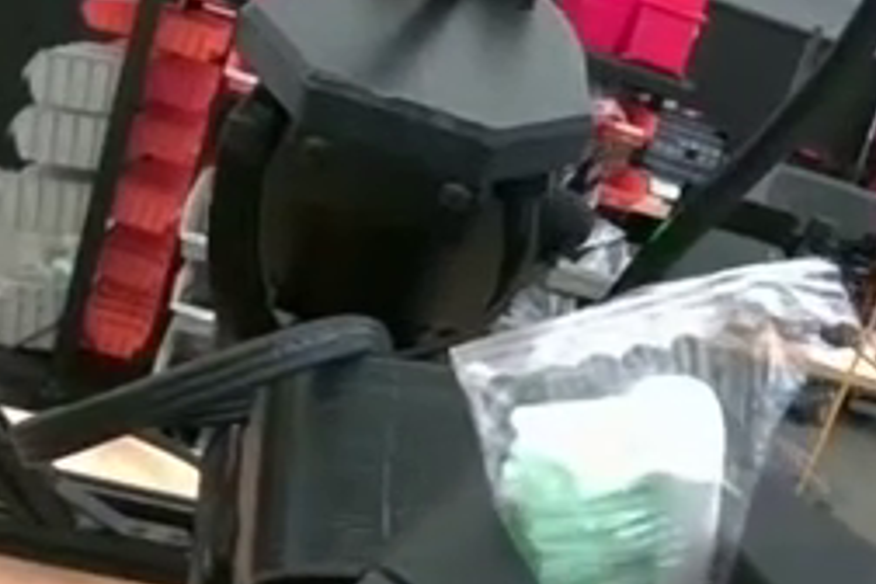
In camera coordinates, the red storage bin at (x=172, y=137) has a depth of 248.9 cm.
